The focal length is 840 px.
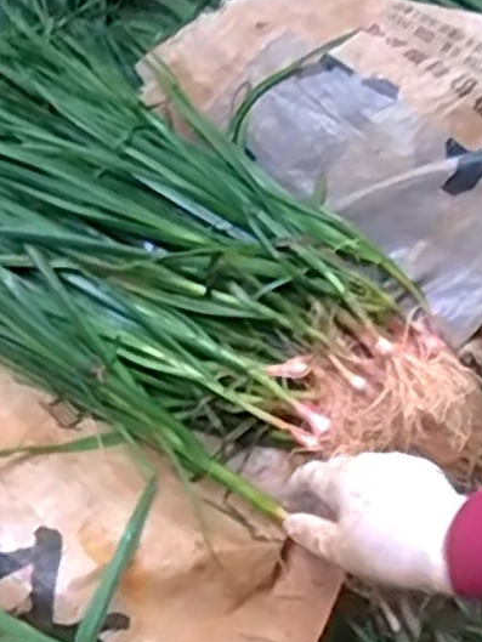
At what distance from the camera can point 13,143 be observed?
693 millimetres

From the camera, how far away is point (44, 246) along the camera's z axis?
2.088 ft

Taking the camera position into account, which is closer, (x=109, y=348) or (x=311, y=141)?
(x=109, y=348)

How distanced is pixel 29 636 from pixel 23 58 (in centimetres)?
52.8

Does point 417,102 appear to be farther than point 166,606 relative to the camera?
Yes

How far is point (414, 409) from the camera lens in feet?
1.89

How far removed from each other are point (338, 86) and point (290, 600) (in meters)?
0.41

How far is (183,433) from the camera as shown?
60.0cm

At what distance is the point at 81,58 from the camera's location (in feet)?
2.62

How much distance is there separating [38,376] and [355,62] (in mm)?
360

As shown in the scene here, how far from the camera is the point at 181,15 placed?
0.85m

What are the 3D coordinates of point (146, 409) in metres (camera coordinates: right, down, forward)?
(-0.066, 0.062, 0.598)

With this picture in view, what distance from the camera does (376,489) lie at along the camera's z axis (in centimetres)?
51.0

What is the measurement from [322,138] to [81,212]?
0.680ft

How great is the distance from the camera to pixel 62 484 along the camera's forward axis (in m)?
0.55

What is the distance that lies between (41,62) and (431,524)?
1.723ft

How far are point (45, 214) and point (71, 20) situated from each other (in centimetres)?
26.5

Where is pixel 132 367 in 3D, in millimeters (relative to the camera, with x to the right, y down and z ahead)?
(-78, 33, 617)

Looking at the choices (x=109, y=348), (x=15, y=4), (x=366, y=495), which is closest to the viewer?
(x=366, y=495)

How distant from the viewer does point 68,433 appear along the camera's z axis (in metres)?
0.59

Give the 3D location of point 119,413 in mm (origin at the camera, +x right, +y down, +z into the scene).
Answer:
(-86, 66, 610)

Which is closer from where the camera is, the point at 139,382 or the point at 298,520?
the point at 298,520

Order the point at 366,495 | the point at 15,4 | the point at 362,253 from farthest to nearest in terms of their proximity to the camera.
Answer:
the point at 15,4 → the point at 362,253 → the point at 366,495
